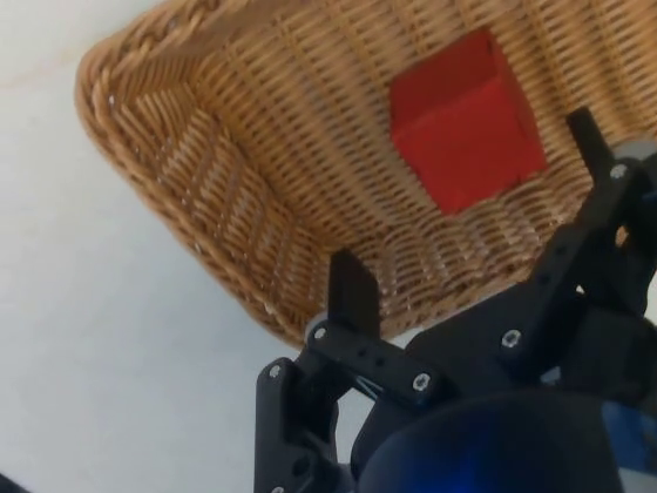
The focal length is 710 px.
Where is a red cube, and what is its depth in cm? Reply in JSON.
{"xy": [465, 132], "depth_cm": 29.0}
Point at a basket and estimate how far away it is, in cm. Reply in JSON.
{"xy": [238, 110], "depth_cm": 34.5}
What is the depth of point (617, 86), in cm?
33.1
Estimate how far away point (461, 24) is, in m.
0.315
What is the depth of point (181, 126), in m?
0.330
